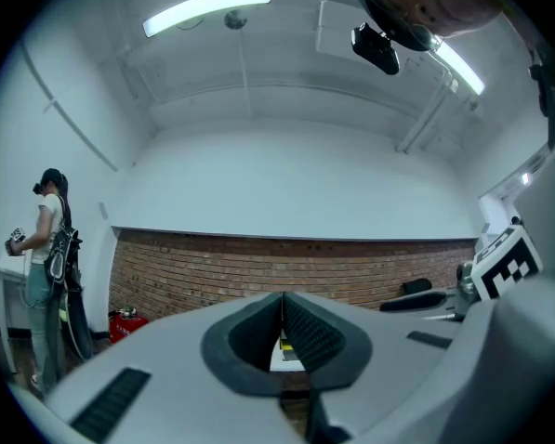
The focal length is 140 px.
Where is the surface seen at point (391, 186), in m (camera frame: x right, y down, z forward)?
(1.265, -0.405, 1.275)

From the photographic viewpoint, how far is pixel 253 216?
1124 mm

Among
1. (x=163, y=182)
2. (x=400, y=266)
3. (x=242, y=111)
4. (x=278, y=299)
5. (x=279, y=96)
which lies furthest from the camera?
(x=242, y=111)

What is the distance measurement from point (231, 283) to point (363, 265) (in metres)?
1.147

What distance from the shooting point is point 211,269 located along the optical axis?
1.099 metres

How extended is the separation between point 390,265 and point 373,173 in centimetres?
99.3

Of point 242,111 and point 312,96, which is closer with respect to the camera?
point 312,96

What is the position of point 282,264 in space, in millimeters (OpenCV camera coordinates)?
(38, 348, 1123)

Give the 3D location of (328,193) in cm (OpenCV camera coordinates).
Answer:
(46.1, -25.8, 121.1)

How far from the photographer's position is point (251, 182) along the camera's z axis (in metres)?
1.250

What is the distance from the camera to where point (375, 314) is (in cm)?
6.1

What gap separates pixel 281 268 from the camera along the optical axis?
3.634 feet

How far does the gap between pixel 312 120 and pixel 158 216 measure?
217.5cm

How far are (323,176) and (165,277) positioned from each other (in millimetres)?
1776

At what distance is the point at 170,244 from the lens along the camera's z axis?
1177 millimetres

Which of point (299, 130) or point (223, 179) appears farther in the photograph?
point (299, 130)

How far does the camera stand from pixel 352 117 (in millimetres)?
1516

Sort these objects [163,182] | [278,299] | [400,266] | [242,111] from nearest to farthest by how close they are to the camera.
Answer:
[278,299] < [400,266] < [163,182] < [242,111]

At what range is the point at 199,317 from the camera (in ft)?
0.206

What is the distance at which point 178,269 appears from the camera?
1.089m

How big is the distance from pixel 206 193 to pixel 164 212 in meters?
0.476

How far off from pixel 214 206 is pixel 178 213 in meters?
0.370

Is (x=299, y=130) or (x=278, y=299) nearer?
(x=278, y=299)
